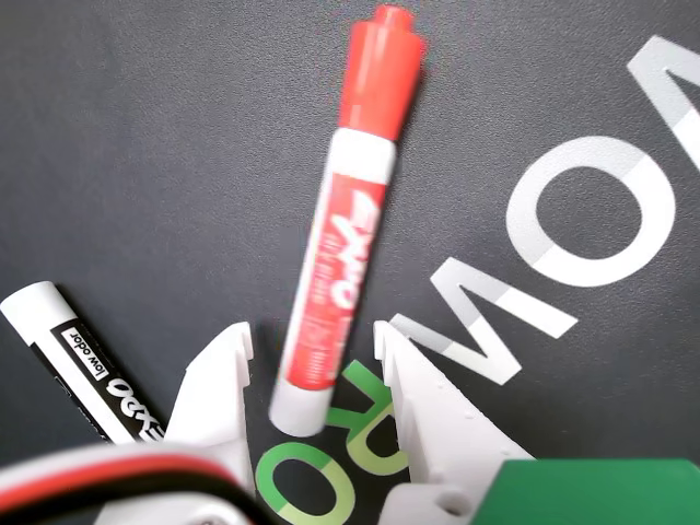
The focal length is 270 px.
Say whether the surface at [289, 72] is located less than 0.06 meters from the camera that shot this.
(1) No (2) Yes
1
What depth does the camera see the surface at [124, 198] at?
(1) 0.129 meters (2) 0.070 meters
1
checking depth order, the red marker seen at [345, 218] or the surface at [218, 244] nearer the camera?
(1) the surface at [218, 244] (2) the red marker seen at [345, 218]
2
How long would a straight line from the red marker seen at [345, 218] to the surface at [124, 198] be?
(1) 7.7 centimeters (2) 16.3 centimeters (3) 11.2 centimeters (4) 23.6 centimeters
3
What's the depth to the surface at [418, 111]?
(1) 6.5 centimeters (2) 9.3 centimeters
2
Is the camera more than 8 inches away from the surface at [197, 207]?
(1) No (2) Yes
1
